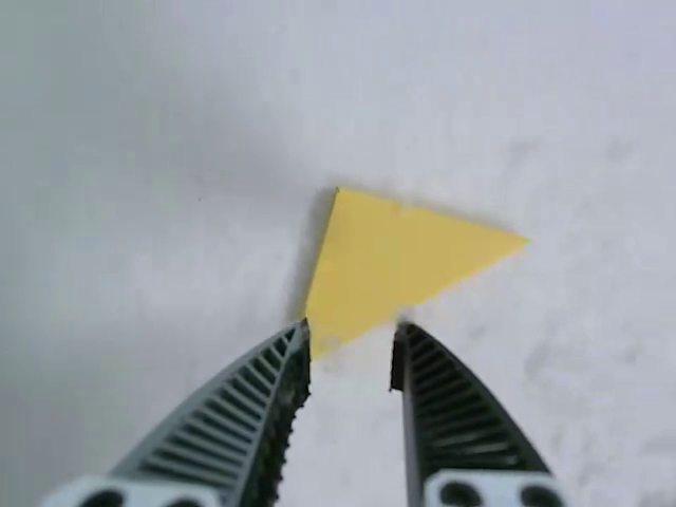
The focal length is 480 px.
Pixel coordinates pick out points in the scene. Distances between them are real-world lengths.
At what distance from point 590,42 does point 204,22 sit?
133 millimetres

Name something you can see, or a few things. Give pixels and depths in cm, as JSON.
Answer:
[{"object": "yellow triangle", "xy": [396, 259], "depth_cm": 17.4}, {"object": "white table", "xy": [158, 128], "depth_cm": 17.0}]

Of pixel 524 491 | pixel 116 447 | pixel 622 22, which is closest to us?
pixel 524 491

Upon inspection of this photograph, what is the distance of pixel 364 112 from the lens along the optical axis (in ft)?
0.55

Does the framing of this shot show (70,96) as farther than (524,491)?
Yes

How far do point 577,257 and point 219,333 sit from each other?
0.440ft

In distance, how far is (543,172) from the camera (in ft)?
0.56

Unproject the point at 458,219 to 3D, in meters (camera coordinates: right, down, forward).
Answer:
(0.044, -0.012, 0.172)

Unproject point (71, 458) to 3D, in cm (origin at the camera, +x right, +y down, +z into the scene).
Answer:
(-10.4, 8.0, 18.7)

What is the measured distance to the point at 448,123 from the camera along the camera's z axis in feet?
0.55

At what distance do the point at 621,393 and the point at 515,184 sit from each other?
0.09 m

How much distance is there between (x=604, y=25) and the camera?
0.16 meters

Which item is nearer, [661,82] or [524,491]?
[524,491]

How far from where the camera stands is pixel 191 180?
17.2 cm

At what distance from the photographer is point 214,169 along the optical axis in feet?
0.56

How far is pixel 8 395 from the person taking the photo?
7.24 inches

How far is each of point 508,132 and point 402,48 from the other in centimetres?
4.7

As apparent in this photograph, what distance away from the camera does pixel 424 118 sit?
16.7cm
